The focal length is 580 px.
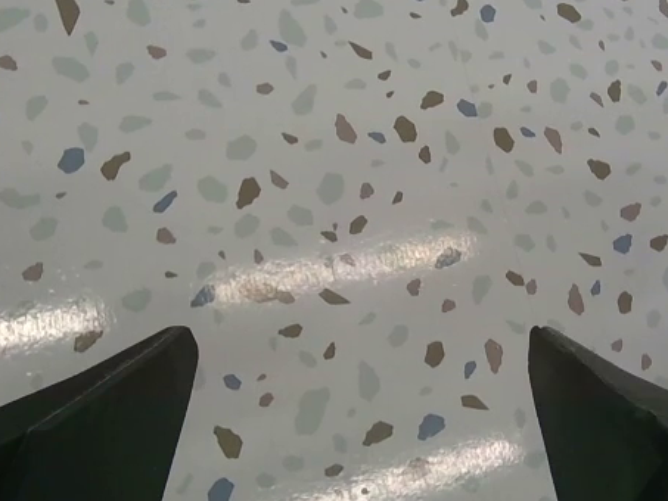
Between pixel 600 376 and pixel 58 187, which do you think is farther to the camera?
pixel 58 187

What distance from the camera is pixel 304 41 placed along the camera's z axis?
37.1 centimetres

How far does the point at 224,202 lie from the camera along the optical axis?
13.32 inches

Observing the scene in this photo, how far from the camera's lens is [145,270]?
321 mm

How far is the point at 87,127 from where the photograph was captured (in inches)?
13.10

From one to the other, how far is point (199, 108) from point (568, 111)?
0.256 metres

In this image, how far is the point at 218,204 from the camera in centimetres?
33.7

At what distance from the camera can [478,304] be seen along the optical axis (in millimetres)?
354

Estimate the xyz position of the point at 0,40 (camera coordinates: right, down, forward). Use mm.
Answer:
(-184, -116, 334)

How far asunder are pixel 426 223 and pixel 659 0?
0.296 m

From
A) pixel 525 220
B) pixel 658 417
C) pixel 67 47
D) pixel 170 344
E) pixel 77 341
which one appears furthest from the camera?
pixel 525 220

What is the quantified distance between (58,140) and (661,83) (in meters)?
0.425

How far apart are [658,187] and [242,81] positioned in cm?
30.5

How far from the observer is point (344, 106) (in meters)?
0.367

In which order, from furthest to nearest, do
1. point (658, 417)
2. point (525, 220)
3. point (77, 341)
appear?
1. point (525, 220)
2. point (77, 341)
3. point (658, 417)

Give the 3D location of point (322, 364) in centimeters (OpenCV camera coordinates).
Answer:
(-0.6, 6.5, 32.8)

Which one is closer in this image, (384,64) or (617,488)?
(617,488)

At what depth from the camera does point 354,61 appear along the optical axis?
1.232 feet

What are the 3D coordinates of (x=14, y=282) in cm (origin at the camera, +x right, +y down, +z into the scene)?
(-16.2, 1.6, 30.8)

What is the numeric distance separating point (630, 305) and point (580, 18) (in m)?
0.223

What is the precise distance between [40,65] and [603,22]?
0.393 metres

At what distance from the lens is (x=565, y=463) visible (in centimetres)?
11.6

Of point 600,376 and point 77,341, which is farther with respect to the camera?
point 77,341
